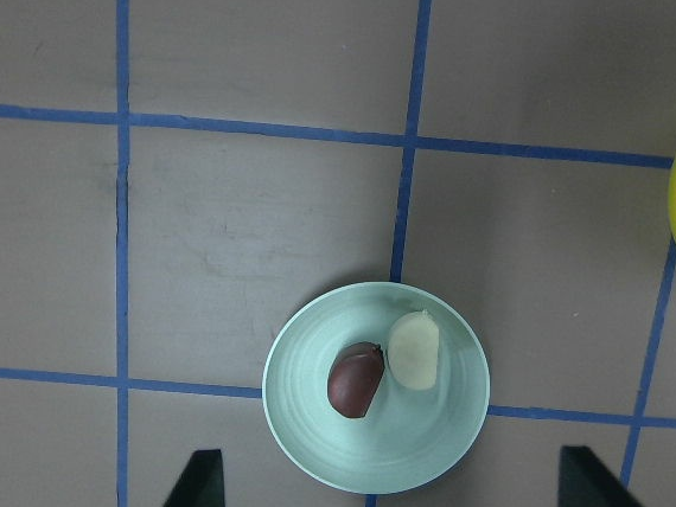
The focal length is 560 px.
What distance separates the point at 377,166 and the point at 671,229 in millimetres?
258

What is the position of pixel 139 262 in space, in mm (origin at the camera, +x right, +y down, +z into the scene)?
(-177, 8, 500)

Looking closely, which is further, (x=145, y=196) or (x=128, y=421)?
(x=128, y=421)

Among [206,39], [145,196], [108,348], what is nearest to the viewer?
[206,39]

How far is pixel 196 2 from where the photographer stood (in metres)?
0.44

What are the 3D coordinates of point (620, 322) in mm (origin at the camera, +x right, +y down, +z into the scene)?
(258, 63, 498)

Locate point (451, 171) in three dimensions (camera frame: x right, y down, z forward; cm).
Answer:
(9.6, -7.0, 47.0)

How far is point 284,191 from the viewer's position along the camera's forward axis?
1.574 ft

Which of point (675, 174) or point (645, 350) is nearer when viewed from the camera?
point (675, 174)

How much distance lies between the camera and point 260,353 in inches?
20.34

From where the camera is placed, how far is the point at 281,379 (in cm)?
50.0

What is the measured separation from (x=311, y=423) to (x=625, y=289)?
0.31m

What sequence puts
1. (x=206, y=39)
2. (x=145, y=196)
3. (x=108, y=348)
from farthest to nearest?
1. (x=108, y=348)
2. (x=145, y=196)
3. (x=206, y=39)

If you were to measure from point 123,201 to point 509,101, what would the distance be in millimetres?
337

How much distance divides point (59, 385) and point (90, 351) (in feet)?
0.16

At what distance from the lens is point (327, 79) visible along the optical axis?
45.5 cm

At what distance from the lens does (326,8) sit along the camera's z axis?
44.1 cm

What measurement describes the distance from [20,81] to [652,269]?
1.843 feet

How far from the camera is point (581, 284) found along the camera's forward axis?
49.1 centimetres

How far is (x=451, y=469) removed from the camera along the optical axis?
1.763ft

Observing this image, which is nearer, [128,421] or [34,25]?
[34,25]

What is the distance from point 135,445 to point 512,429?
36.8 centimetres

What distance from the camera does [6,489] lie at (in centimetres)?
56.6
